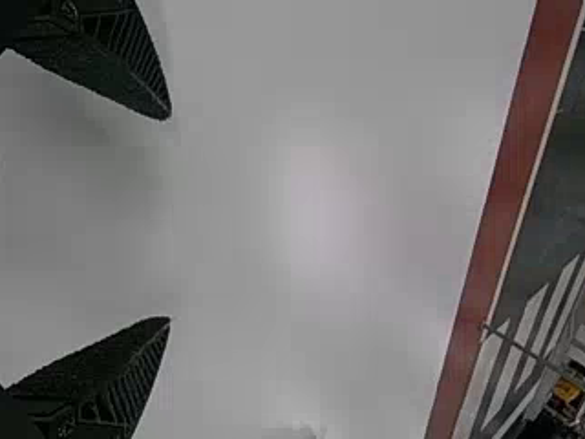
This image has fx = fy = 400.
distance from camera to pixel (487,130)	419 mm
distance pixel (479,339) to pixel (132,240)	3856 mm
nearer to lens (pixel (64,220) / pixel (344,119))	pixel (64,220)
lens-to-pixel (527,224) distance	3058 mm
